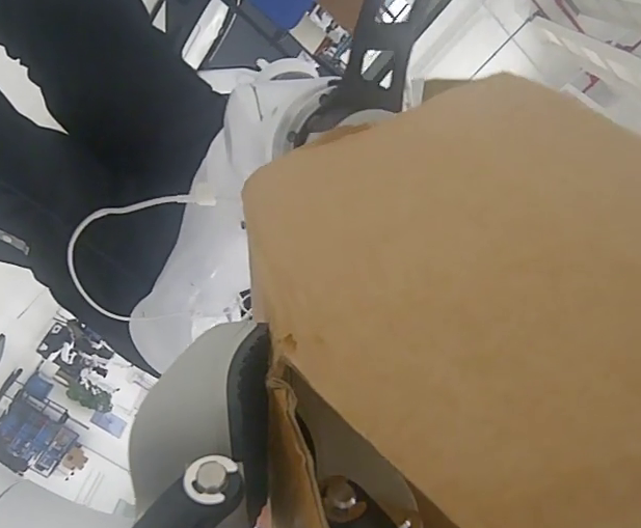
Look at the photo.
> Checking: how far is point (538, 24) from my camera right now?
718.4 cm.
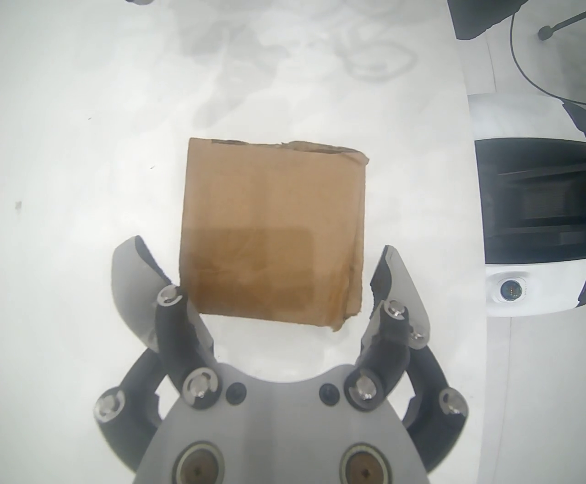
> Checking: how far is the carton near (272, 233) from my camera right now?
9.8 cm.
